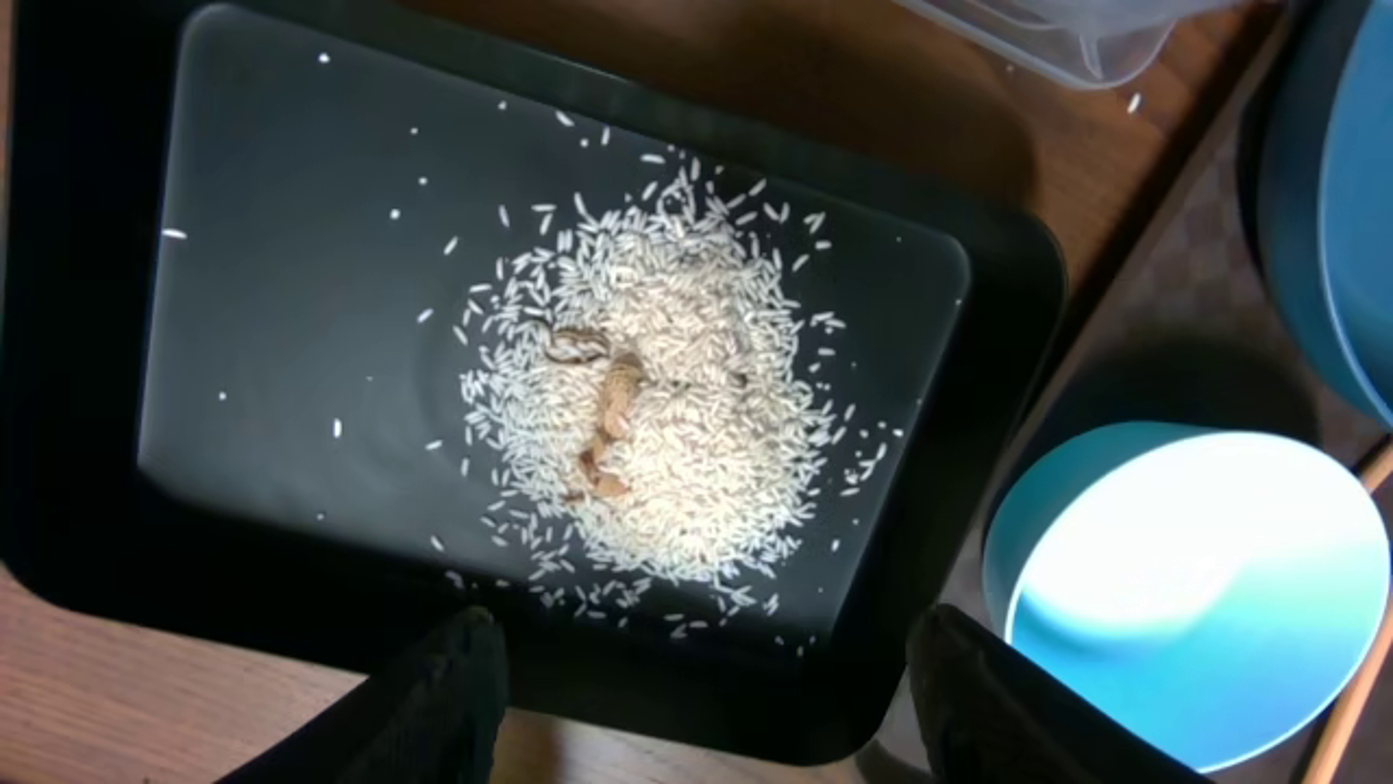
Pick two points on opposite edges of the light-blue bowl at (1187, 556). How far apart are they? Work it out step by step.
True size: about 11.6 cm
Edges: (1038, 461), (1348, 676)
Size in pixels = sqrt((1348 - 1038)^2 + (676 - 461)^2) = 377 px
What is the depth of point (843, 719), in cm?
24.1
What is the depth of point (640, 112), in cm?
19.7
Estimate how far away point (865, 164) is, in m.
0.18
